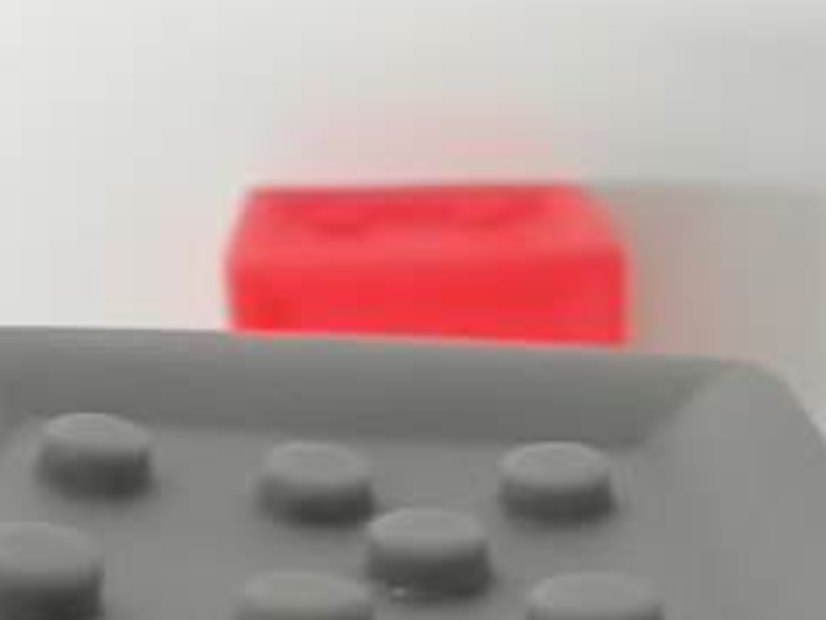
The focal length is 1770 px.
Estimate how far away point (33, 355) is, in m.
0.10
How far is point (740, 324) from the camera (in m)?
0.29
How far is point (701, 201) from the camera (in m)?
0.28
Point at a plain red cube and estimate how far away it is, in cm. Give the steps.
Location: (456, 260)
Endpoints: (229, 264), (624, 264)
Size in the image = 624 - 229 = 395 px
Real size ≈ 5.2 cm
Depth = focal length × real size / size in the image = 1770 × 5.2 / 395 = 23.3 cm
